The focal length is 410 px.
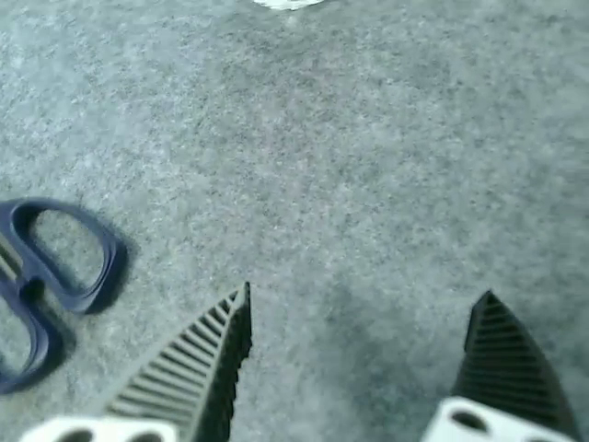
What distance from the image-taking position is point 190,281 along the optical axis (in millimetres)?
164

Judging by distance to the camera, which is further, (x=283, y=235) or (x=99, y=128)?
(x=99, y=128)

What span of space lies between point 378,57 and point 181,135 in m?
0.091

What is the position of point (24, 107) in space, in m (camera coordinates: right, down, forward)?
(-0.136, -0.059, 0.211)

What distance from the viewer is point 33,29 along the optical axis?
0.745 feet

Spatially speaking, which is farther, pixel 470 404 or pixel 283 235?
pixel 283 235

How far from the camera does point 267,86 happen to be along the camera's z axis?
0.600 feet

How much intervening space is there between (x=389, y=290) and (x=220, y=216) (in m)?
0.073

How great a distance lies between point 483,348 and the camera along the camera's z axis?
0.094 m

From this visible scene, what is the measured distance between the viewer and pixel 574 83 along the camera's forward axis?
0.154 meters

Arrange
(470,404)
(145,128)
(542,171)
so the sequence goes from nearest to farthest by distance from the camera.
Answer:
(470,404)
(542,171)
(145,128)

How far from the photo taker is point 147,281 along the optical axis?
16.8 cm

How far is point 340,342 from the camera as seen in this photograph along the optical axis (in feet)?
0.475

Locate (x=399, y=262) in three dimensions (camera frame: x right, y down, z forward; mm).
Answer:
(38, 14, 148)

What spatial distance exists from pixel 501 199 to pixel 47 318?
18.1 centimetres

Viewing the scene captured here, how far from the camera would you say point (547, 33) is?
162 millimetres

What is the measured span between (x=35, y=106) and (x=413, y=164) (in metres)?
0.186

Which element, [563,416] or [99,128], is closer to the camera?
[563,416]

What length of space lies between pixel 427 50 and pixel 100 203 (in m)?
0.153

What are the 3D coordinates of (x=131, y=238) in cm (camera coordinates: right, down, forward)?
(-6.8, 0.7, 17.5)

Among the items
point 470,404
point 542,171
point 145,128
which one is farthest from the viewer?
point 145,128

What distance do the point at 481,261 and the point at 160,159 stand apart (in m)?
0.136

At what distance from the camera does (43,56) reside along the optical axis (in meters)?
0.219
